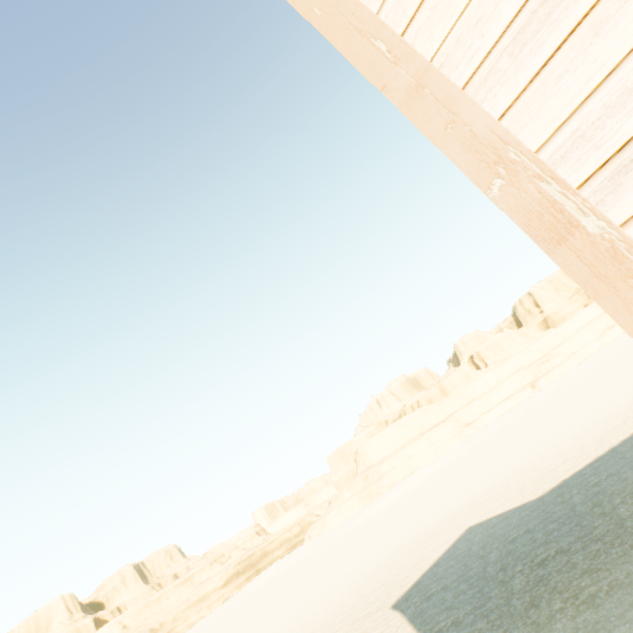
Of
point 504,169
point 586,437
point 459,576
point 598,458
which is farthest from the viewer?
point 586,437

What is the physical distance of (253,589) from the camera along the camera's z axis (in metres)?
74.7

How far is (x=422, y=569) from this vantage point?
71.0 ft

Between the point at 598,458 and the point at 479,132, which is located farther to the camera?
the point at 598,458

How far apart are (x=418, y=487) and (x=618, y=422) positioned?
40804mm

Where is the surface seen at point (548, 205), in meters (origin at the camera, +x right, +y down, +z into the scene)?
(0.68, -0.34, 1.34)

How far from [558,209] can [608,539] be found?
14723mm

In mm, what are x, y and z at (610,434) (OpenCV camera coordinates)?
(14380, 5682, 23213)

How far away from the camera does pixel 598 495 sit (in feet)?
53.1

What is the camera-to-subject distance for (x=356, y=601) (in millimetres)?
23793

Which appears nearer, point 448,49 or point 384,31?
point 448,49

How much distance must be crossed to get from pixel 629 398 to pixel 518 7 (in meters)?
33.4

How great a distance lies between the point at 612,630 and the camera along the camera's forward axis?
9061mm

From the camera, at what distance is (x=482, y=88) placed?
4.65 ft

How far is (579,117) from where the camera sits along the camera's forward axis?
126 centimetres

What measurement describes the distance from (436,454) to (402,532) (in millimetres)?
50203

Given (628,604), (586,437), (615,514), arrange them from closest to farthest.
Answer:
(628,604)
(615,514)
(586,437)

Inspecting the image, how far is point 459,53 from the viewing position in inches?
56.7

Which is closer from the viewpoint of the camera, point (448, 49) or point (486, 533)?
point (448, 49)

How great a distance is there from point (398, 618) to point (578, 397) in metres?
35.5

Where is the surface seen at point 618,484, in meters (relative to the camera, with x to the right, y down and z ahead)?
(10.13, 5.58, 16.03)

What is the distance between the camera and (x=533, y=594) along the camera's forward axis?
40.8 feet

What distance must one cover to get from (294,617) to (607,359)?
53850mm
